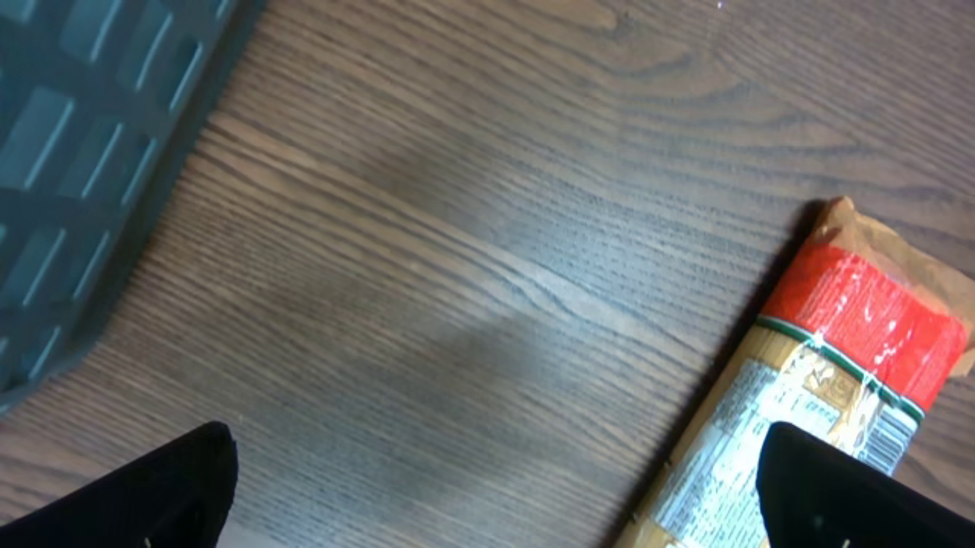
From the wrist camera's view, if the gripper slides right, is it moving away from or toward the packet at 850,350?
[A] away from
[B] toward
[B]
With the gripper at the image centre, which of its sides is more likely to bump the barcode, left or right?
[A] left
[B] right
[B]
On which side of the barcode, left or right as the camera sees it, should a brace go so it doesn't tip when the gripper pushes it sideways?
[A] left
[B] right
[B]
